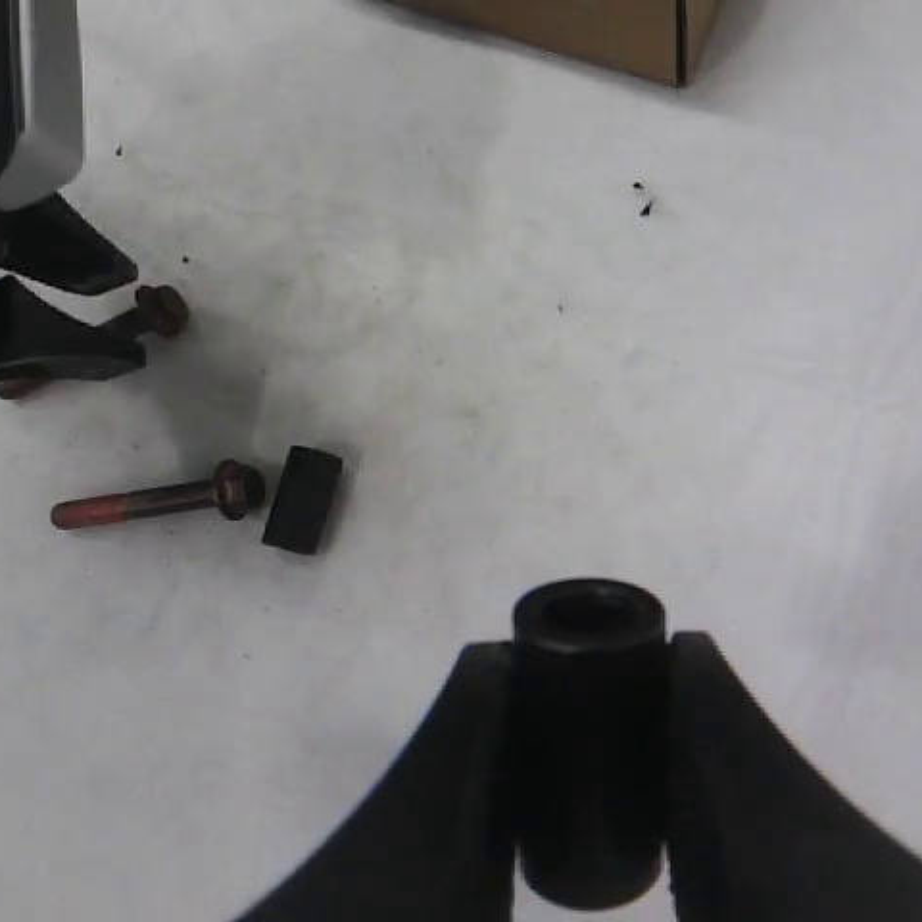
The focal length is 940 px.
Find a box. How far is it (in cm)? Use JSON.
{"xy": [655, 39], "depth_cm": 32.3}
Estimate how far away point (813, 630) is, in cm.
29.2
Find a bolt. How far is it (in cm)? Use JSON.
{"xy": [233, 490], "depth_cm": 31.5}
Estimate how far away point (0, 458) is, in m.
0.35
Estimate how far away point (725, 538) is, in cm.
30.2
